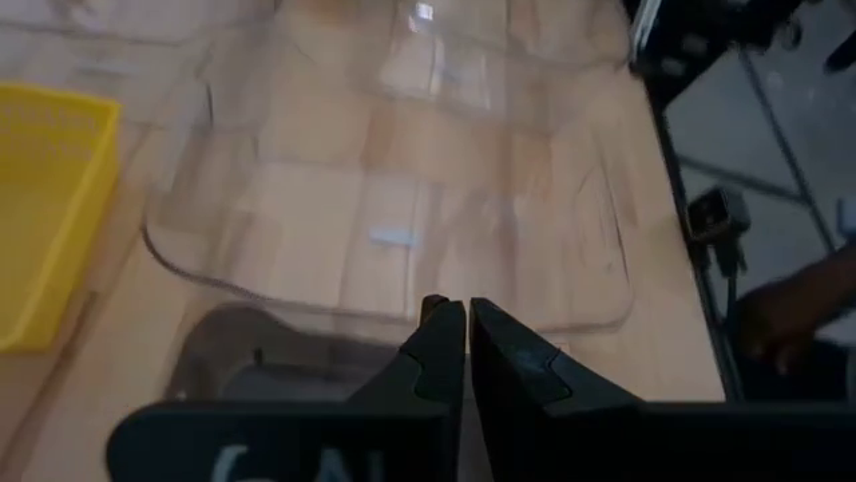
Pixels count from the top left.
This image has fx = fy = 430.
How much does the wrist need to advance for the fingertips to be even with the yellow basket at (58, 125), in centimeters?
17.3 cm.
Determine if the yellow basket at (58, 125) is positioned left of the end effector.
Yes.
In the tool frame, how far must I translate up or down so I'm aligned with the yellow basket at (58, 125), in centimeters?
Up by 3.5 cm.
